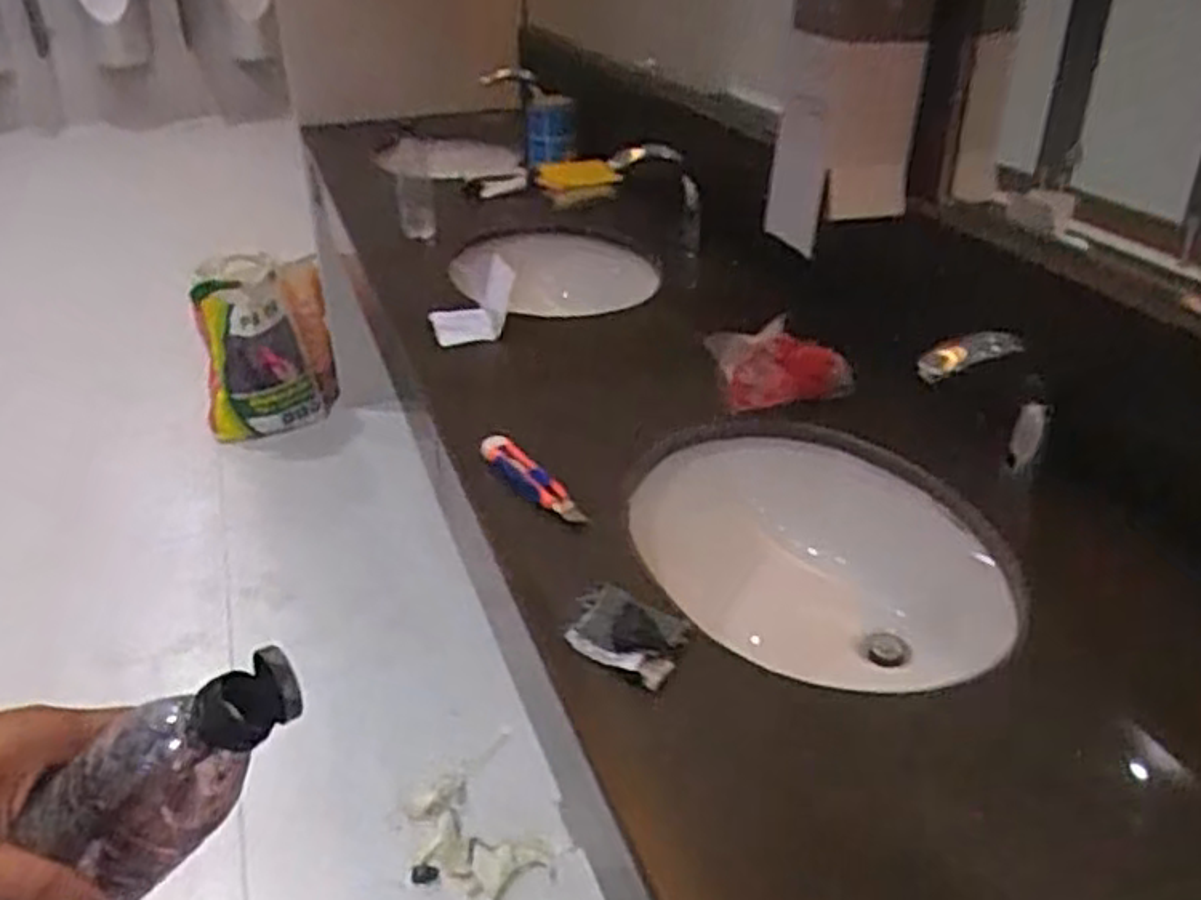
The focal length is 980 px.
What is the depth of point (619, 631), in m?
0.804
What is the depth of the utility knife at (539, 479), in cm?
102.8
